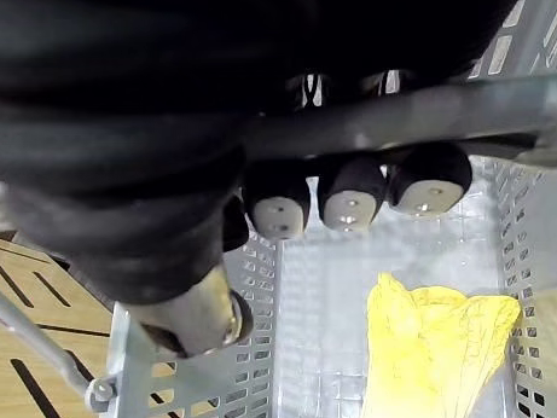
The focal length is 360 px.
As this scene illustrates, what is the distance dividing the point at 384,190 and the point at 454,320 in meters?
0.21

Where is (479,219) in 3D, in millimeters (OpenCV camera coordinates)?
(172, 9, 313)

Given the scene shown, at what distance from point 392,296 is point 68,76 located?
0.838 ft

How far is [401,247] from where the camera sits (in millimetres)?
334

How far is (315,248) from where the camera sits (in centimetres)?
36.4

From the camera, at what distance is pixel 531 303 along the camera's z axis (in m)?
0.23

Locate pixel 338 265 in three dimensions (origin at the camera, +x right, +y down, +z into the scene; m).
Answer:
(0.059, 0.055, 0.351)

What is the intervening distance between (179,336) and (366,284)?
275mm

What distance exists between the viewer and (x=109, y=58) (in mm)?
48

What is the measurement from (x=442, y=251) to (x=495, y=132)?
272mm

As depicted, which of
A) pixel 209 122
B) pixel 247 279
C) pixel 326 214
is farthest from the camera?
pixel 247 279

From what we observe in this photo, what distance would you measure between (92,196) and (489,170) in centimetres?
33.9

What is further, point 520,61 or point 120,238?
point 520,61

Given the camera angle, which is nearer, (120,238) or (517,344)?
(120,238)

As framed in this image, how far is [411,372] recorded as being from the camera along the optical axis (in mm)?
237

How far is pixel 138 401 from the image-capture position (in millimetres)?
191

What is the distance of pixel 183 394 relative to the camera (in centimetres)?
22.1

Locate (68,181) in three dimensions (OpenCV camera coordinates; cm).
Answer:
(-3.3, -0.4, 5.8)

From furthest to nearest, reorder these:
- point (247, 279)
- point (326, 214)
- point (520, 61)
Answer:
point (247, 279), point (520, 61), point (326, 214)

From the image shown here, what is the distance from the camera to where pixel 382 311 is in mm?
261

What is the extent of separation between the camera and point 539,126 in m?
0.07

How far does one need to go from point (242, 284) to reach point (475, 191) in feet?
0.72

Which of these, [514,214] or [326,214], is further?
[514,214]
